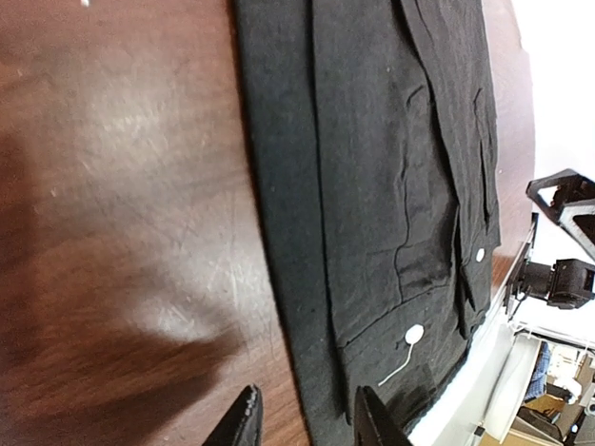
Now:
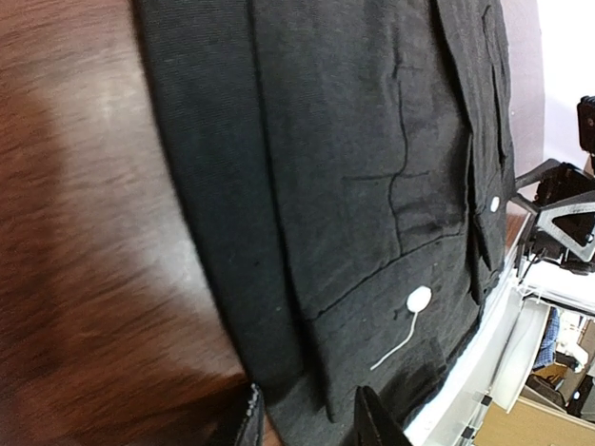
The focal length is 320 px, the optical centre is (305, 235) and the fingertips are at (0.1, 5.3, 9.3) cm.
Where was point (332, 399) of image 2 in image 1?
[351, 407]
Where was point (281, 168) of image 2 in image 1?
[331, 251]
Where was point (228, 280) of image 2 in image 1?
[295, 322]
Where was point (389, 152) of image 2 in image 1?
[397, 233]
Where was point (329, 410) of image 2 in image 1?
[348, 414]
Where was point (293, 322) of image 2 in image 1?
[330, 349]
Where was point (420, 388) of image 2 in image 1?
[415, 404]
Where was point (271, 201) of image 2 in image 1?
[324, 272]
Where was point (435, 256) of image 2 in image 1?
[426, 302]
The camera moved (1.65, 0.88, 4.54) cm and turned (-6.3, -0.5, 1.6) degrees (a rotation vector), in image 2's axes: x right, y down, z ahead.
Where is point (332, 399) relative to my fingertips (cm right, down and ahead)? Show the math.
Match in image 1: (351, 407)
Lens distortion: too large to triangulate
Depth ≈ 10.9 cm
Right of the camera ≈ 1.0 cm
Down from the camera ≈ 6.2 cm
Offset = (right, down, depth) − fingertips = (1.0, 6.2, 10.9) − (0.1, 5.3, 9.3) = (0.9, 0.9, 1.6) cm
If I closed now, would that point be between the fingertips? maybe
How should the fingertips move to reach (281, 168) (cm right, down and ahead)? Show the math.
Match in image 1: (331, 251)
Lens distortion: small
Corrected for the turn = (331, 251) rotated by (6.3, 0.5, -1.6) degrees = (334, 215)
Shift in x = 334 − 281 = 53 px
Pixels from centre = 334 − 305 = 29 px
Depth = (focal length × move right − pixels from centre × move ahead) / shift = (320 × 1.65 − 29 × 4.54) / 53 = (528 − 131.66) / 53 = 396.34 / 53 = 7.5 cm
Right of the camera = (x − centre x) × depth / focal length = (281 − 305) × 7.5 / 320 = -0.6 cm
Down from the camera = (y − centre y) × depth / focal length = (168 − 235) × 7.5 / 320 = -1.6 cm
Offset = (right, down, depth) − fingertips = (-0.6, -1.6, 7.5) − (0.1, 5.3, 9.3) = (-0.7, -6.9, -1.8) cm
If I closed now, would that point be between the fingertips? no
